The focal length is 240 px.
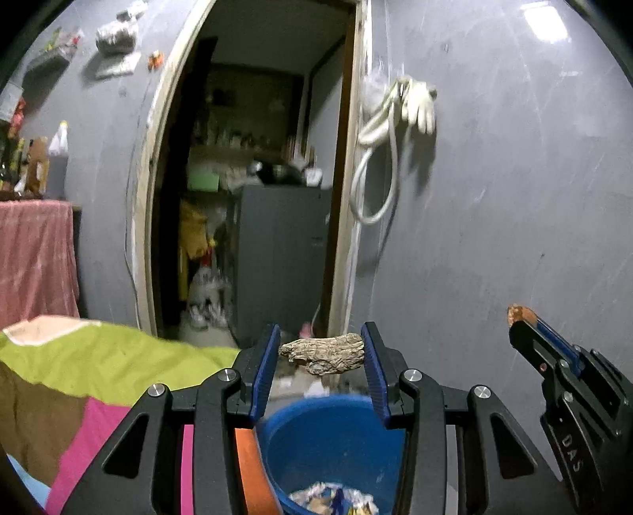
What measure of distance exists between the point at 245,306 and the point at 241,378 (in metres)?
1.096

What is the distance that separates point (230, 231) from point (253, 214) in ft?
1.121

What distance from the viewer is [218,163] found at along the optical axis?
170.4 cm

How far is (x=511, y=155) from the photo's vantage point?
386 mm

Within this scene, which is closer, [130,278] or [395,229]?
[130,278]

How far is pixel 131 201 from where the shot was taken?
545 millimetres

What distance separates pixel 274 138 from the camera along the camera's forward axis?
1.823m

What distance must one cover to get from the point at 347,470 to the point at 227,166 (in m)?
2.003

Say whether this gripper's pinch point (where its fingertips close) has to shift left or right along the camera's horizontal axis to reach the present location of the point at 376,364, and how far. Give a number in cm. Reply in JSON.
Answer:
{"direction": "right", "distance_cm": 2.3}

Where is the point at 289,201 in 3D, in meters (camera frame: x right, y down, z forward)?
(-0.132, -0.309, 1.113)

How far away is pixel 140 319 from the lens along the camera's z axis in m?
0.620

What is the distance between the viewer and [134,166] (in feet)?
1.715

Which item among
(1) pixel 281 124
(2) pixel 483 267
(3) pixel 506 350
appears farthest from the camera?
(1) pixel 281 124

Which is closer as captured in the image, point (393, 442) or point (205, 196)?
point (393, 442)

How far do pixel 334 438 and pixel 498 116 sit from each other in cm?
82.1

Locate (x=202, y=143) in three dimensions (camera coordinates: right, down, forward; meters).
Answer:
(-0.915, -0.980, 1.595)

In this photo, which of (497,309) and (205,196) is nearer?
(497,309)

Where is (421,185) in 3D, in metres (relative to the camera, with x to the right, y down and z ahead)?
(0.324, -0.256, 0.682)

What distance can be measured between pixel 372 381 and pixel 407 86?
844 millimetres

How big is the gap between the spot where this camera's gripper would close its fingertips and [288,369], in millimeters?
1002

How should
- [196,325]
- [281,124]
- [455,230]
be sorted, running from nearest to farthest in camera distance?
[455,230] < [196,325] < [281,124]

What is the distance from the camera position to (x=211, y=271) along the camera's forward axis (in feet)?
4.991

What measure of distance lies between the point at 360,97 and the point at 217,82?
5.284 feet

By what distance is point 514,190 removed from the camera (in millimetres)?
396

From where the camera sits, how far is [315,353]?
10.8 cm

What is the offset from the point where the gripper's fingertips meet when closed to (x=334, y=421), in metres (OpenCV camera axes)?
(0.031, 0.246, 0.247)

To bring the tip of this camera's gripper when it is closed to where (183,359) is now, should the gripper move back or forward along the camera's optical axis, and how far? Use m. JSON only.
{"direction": "forward", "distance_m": 0.132}
